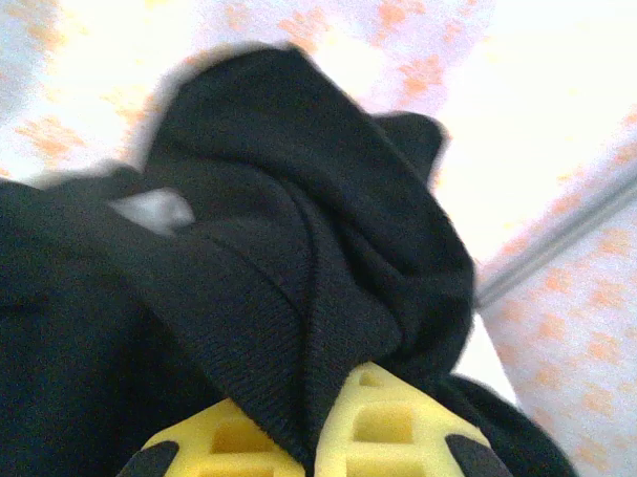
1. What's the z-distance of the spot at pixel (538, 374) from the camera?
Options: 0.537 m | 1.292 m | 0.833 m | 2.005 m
0.833 m
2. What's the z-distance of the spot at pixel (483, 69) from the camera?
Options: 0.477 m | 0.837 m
0.477 m
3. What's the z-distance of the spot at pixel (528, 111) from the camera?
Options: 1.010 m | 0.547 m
0.547 m
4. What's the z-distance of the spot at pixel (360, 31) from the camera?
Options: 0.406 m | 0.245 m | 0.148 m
0.406 m
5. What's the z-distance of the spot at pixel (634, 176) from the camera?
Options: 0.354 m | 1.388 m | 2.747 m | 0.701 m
0.701 m
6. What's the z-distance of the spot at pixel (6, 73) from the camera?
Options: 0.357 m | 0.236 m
0.357 m
